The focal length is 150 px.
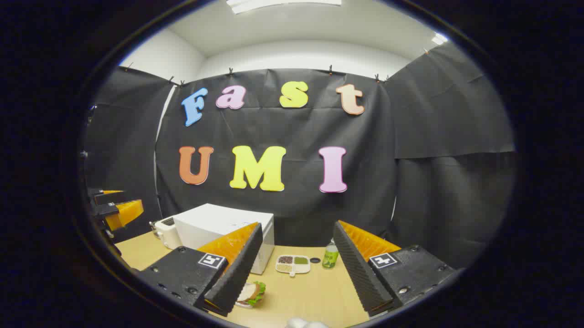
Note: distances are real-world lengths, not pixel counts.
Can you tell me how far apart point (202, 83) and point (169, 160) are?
2.641 ft

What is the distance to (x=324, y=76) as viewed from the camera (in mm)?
883

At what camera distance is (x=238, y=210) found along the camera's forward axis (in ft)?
2.431

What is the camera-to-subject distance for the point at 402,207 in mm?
706

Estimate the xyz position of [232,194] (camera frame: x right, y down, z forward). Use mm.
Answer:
(-414, 203, 900)

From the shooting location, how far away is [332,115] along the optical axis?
2.883ft

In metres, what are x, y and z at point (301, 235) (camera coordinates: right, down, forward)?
(0.048, 0.506, 0.866)

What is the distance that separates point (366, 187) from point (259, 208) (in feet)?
2.299

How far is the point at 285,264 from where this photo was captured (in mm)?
551

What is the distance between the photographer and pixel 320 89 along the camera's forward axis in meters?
0.890

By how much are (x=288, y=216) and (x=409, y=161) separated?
0.864 meters

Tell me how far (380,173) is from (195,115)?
56.45 inches

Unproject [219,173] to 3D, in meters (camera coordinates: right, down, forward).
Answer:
(-0.514, 0.046, 0.905)

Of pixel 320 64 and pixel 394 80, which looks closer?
pixel 394 80

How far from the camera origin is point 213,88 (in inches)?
34.90

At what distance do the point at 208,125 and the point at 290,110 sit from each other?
24.29 inches

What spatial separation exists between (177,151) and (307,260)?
4.132 feet

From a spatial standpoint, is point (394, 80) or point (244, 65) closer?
point (394, 80)

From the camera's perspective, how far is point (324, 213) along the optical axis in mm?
861

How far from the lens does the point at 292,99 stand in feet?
2.962
